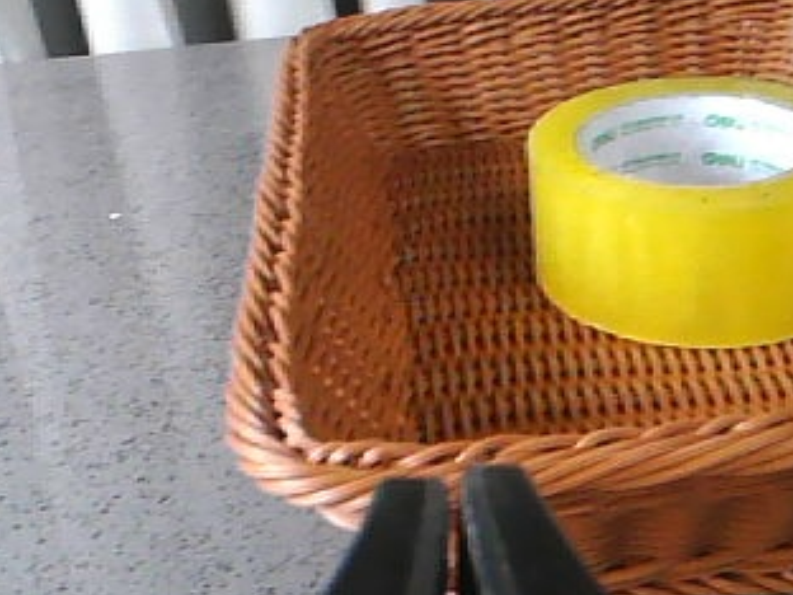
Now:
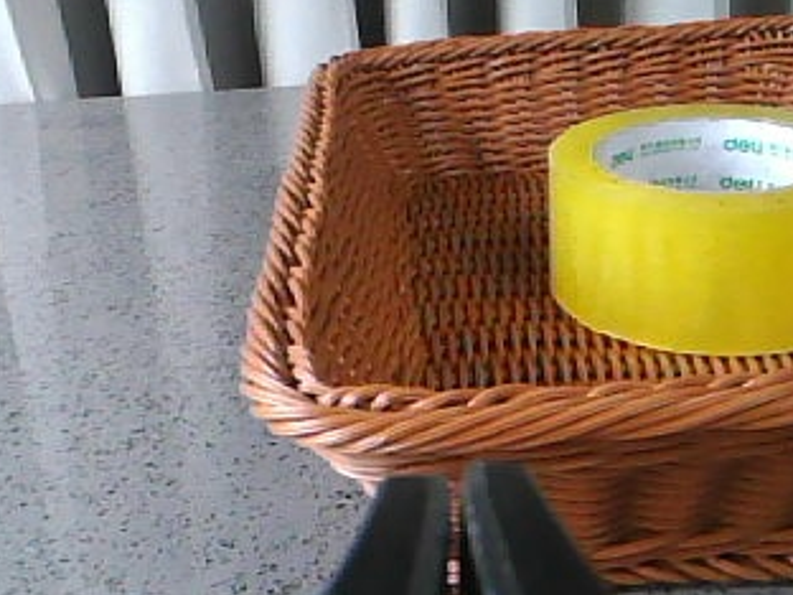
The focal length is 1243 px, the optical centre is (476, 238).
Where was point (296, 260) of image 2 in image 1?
[276, 284]
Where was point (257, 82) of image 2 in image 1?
[229, 34]
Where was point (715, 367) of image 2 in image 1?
[705, 362]
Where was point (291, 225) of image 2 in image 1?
[269, 239]
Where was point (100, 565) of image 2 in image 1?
[98, 594]
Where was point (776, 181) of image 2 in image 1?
[759, 161]
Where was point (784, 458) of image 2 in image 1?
[778, 491]
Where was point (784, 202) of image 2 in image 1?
[769, 196]
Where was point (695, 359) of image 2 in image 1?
[683, 353]
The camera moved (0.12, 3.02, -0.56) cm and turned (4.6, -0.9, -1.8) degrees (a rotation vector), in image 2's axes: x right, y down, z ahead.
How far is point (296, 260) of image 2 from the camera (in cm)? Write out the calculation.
Same point in image 1: (276, 284)
Lens distortion: small
With the camera's turn undone = (276, 284) rotated by (-4.6, 0.9, 1.8) degrees = (292, 378)
Shift in y = 378 - 260 = 118 px
Pixels from centre = 378 - 238 = 140 px
Depth = (focal length · move down - pixels from centre · move ahead) / shift = (1243 · 3.02 - 140 · (-0.56)) / 118 = (3753.86 - (-78.4)) / 118 = 3832.26 / 118 = 32.5 cm
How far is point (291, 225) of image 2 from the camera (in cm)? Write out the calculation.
Same point in image 1: (269, 239)
Lens distortion: small
With the camera's turn undone = (269, 239) rotated by (-4.6, 0.9, 1.8) degrees = (287, 333)
Shift in y = 333 - 225 = 108 px
Pixels from centre = 333 - 238 = 95 px
Depth = (focal length · move down - pixels from centre · move ahead) / shift = (1243 · 3.02 - 95 · (-0.56)) / 108 = (3753.86 - (-53.2)) / 108 = 3807.06 / 108 = 35.3 cm
